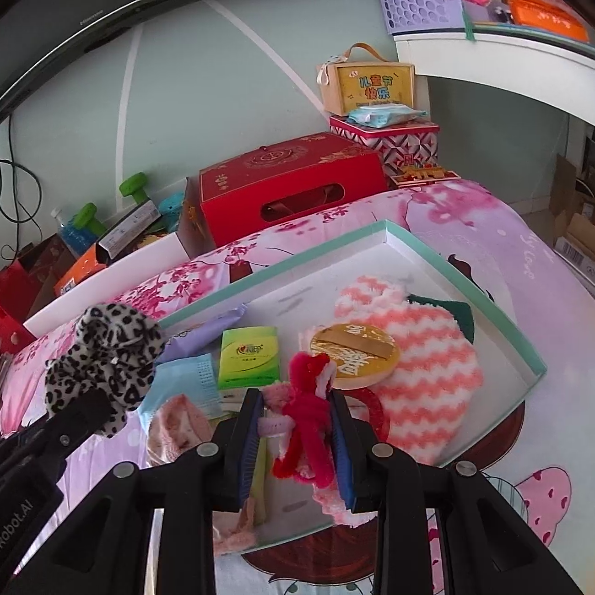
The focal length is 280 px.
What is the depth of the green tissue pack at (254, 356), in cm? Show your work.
Actual size ≈ 4.7 cm
Endpoints: (219, 358), (277, 355)
Size in the image = sqrt((277 - 219)^2 + (358 - 355)^2) = 58 px
Distance from the camera = focal length * actual size / size in the image = 280 * 4.7 / 58 = 22.7 cm
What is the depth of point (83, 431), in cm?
10.2
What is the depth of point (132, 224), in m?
0.439
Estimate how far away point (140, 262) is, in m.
0.402
